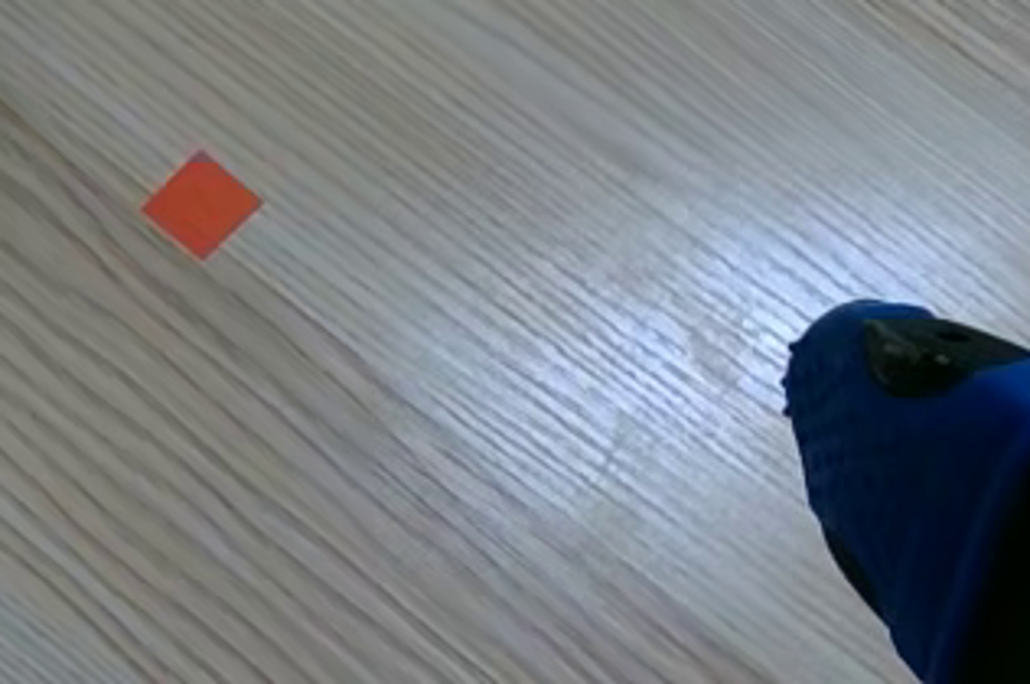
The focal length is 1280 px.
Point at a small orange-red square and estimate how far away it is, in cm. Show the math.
Location: (203, 203)
Edges: (169, 237), (229, 177)
Size in pixels = √((229 − 169)² + (237 − 177)²) = 85 px
Physical size ≈ 2.0 cm
Distance = focal length × physical size ÷ size in pixels = 1280 × 2.0 ÷ 85 = 30.1 cm
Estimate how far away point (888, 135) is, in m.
0.33
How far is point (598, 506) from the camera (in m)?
0.29
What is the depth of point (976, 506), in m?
0.09
